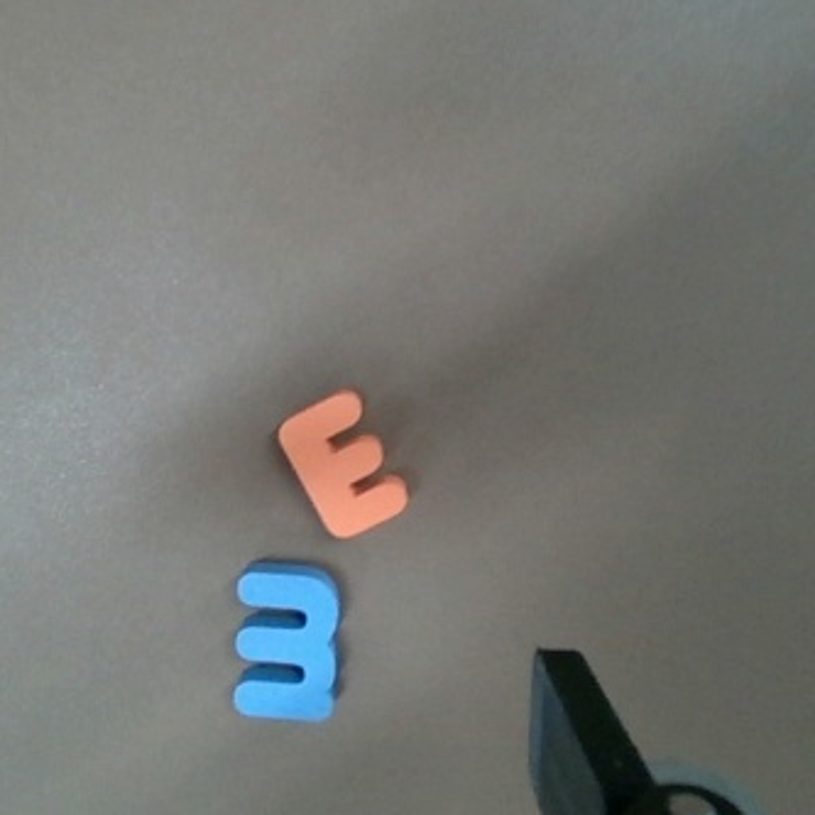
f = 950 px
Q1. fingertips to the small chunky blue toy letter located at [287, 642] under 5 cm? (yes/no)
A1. No.

